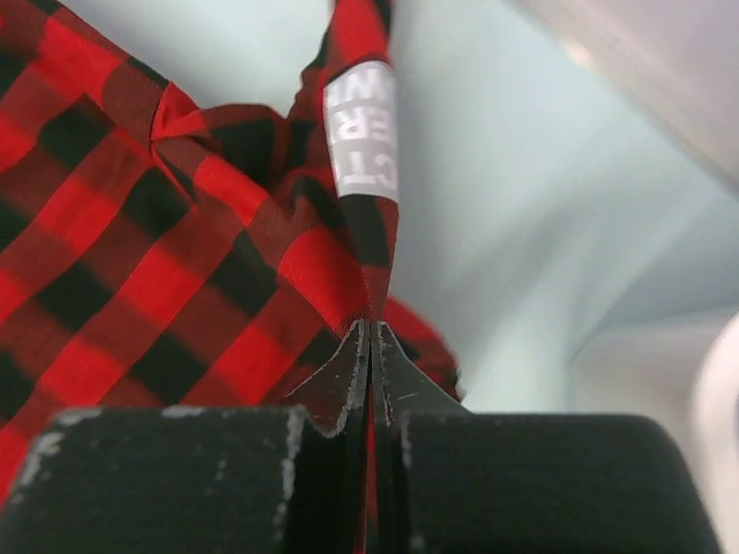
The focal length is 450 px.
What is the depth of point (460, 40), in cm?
31.9
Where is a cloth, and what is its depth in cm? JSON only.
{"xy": [188, 262], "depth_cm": 28.6}
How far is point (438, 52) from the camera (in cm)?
31.8
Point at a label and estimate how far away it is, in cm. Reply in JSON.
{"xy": [360, 109], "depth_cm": 23.6}
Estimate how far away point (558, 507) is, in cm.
3.0
